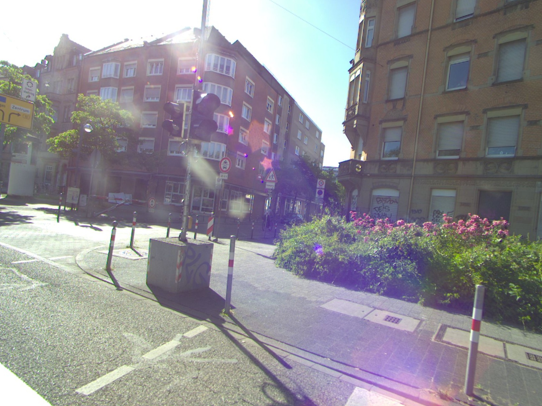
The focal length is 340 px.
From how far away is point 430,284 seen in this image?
21.5 ft

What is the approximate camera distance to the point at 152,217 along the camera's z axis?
894 inches

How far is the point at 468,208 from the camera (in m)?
16.0

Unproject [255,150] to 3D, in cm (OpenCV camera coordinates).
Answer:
(-183, -606, 4117)

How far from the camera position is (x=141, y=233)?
13208 mm

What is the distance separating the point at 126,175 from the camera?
34.8 m

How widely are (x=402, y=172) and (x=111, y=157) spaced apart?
58.6ft

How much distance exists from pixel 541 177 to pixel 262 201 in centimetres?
3323

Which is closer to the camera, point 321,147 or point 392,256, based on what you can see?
point 392,256

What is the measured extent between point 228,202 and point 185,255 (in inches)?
1236

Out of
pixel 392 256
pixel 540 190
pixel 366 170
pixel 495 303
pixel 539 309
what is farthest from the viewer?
pixel 366 170

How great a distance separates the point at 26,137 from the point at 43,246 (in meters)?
13.8

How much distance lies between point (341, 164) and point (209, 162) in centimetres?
1496

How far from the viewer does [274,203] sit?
167 ft

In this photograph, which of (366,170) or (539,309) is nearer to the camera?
(539,309)

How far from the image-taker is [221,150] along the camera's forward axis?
3321 centimetres

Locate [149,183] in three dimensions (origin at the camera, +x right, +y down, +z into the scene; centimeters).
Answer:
(-1261, -194, 3546)

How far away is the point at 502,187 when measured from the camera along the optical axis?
591 inches

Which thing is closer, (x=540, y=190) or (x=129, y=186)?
(x=540, y=190)

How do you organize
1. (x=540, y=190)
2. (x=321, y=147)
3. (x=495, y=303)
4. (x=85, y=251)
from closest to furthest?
(x=495, y=303), (x=85, y=251), (x=540, y=190), (x=321, y=147)

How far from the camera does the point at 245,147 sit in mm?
38742

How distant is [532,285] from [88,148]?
2478cm

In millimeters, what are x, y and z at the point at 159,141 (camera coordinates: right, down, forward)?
(-11463, -6134, 35233)
